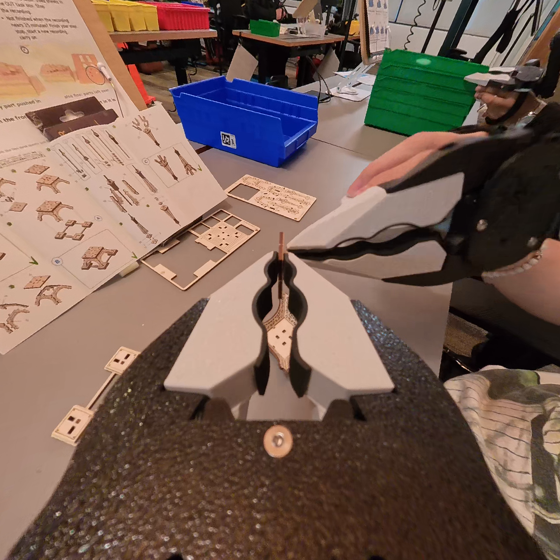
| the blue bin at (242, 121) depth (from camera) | 0.500 meters |
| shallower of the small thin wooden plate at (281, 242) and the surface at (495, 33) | The small thin wooden plate at (281, 242) |
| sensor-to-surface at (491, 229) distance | 0.140 meters |
